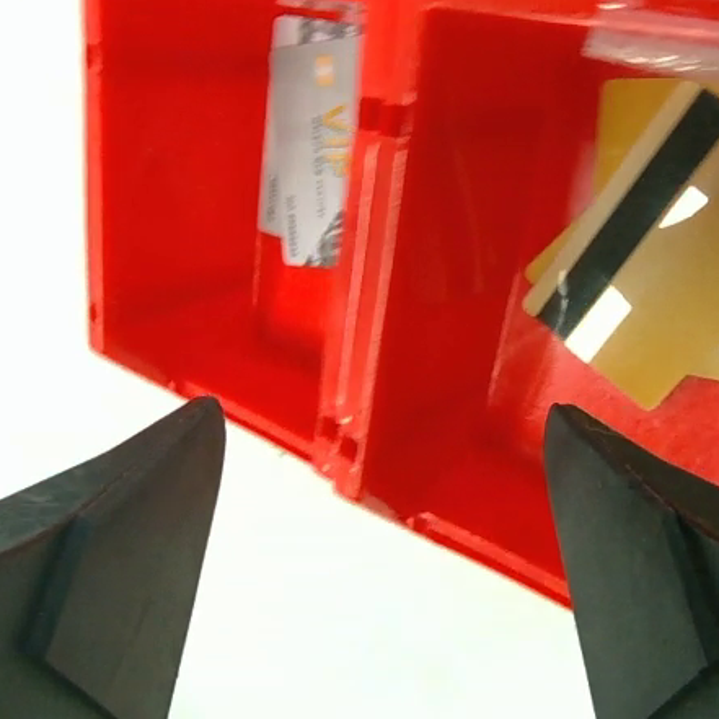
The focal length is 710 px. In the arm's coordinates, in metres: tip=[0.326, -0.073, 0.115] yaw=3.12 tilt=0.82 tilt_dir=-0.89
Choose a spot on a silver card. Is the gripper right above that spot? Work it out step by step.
Silver card: at (304, 141)
Going straight down, the gripper lands at: (570, 307)
Offset right in the picture: about -0.112 m
Offset up in the picture: about 0.052 m
Picture right, in the arm's axes = (cos(yaw), sin(yaw)) = (cos(3.12), sin(3.12)) = (-1.000, 0.022)
Picture up, in the arm's axes = (-sin(yaw), cos(yaw)) = (-0.022, -1.000)
Move = offset right * picture right + offset up * picture up = -0.112 * (-1.000, 0.022) + 0.052 * (-0.022, -1.000) = (0.111, -0.054) m
New position = tip + move = (0.326, -0.073) + (0.111, -0.054) = (0.437, -0.127) m
Length of the move = sqrt(0.111^2 + (-0.054)^2) = 0.123 m
Lined up (within 0.02 m)? 0.123 >= 0.02, so no
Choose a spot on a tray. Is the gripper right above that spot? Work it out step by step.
Tray: at (167, 263)
Going straight down, the gripper lands at: (570, 307)
Offset right in the picture: about -0.144 m
Offset up in the picture: about 0.006 m
Picture right, in the arm's axes = (cos(yaw), sin(yaw)) = (cos(3.12), sin(3.12)) = (-1.000, 0.022)
Picture up, in the arm's axes = (-sin(yaw), cos(yaw)) = (-0.022, -1.000)
Move = offset right * picture right + offset up * picture up = -0.144 * (-1.000, 0.022) + 0.006 * (-0.022, -1.000) = (0.144, -0.009) m
New position = tip + move = (0.326, -0.073) + (0.144, -0.009) = (0.470, -0.082) m
Length of the move = sqrt(0.144^2 + (-0.009)^2) = 0.144 m
Lined up (within 0.02 m)? 0.144 >= 0.02, so no
